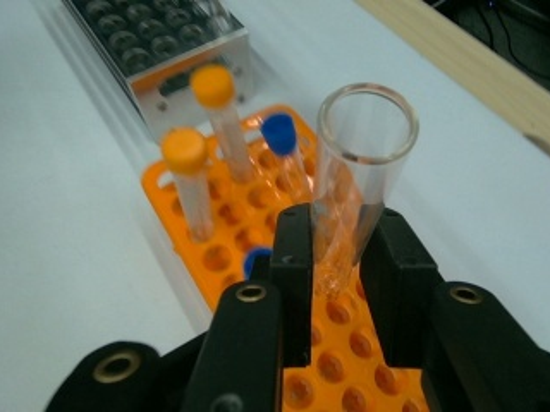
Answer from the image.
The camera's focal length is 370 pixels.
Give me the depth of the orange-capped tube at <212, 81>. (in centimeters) Its depth is about 19 cm.
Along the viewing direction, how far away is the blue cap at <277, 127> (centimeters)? 18 cm, roughly.
